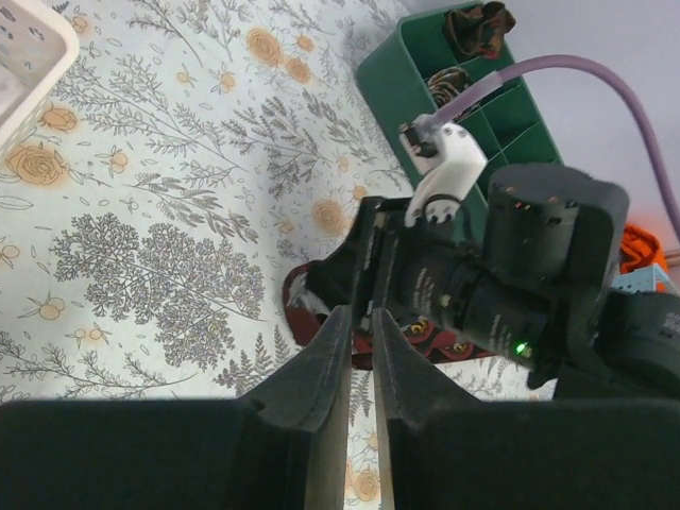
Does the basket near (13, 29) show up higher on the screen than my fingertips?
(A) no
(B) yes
B
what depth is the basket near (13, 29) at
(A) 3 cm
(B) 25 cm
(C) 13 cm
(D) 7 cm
B
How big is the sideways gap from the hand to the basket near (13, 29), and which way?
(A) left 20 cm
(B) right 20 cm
A
